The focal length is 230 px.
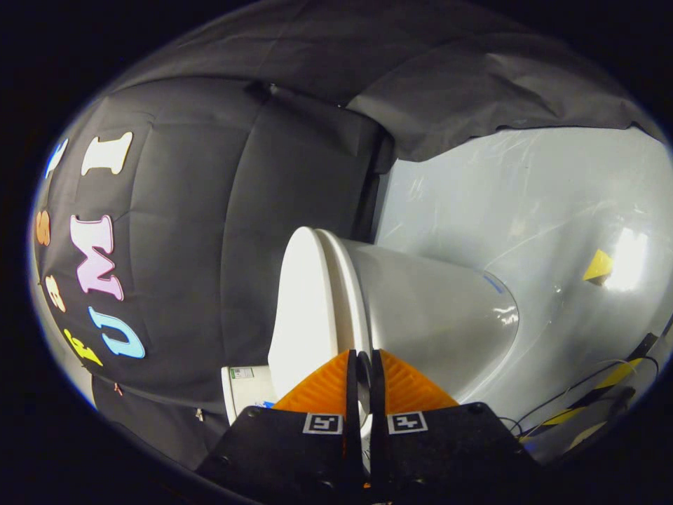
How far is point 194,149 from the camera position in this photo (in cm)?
54.8

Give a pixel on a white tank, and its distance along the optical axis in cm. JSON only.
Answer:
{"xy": [249, 389], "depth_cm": 46.1}

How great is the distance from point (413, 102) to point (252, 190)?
0.621 m

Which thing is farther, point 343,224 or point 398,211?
point 343,224

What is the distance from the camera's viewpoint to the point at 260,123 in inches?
24.42

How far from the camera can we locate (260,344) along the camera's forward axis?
0.945 metres

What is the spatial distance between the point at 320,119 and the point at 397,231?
22.33 inches

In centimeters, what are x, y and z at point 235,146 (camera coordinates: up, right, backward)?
(40.2, -35.3, -61.7)

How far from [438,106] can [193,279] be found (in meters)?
1.048

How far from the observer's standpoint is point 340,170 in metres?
0.836

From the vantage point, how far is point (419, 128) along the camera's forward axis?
60.2 cm

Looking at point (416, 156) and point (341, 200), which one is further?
point (341, 200)

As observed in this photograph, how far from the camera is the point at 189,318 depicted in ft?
2.429

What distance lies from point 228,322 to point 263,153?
766mm

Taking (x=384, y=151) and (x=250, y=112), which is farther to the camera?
(x=384, y=151)

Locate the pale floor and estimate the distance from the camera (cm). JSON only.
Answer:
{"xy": [543, 210], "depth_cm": 27.5}

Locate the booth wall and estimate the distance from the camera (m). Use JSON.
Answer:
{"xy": [207, 231], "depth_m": 0.684}

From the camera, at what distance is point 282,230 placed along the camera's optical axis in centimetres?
82.0

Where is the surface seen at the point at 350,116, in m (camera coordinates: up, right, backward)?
(0.634, 0.032, -0.753)

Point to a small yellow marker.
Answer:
[598,266]

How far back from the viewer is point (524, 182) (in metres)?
0.316

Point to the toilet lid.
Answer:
[301, 308]
